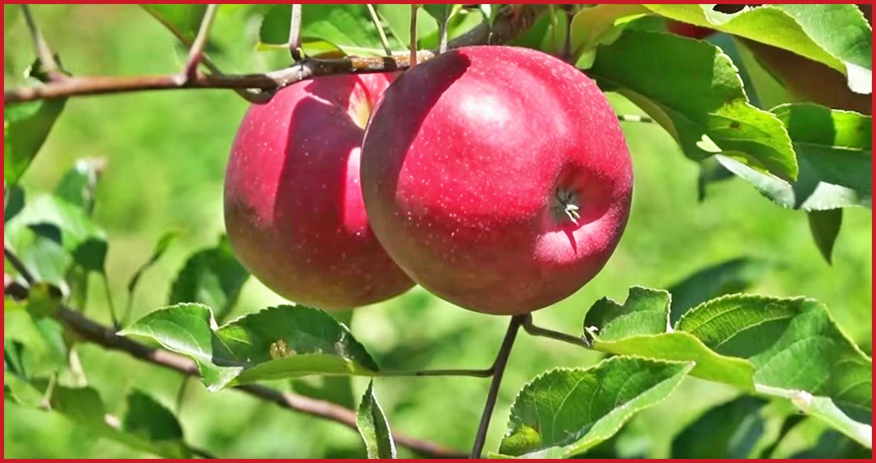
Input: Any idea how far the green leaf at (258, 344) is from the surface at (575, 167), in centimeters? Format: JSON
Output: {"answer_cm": 10.6}
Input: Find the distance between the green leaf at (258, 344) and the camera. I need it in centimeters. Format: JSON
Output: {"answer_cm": 52.8}
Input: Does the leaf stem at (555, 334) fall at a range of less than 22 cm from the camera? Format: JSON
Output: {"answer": false}
